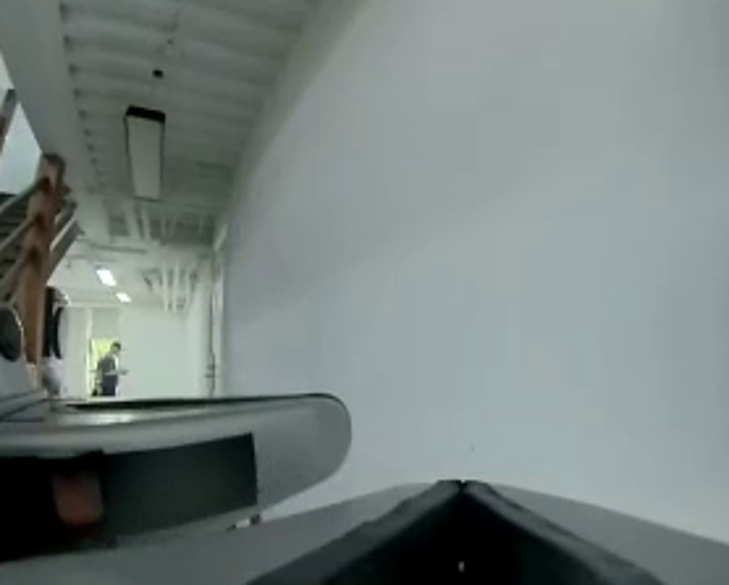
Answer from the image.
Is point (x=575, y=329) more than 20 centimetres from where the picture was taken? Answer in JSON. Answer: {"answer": true}
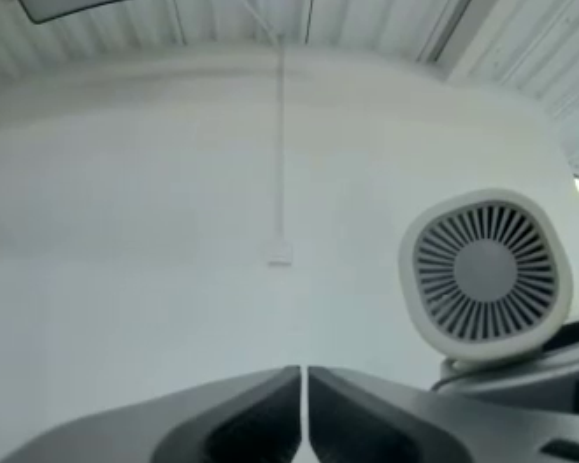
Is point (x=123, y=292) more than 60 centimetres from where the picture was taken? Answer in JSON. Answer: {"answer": true}
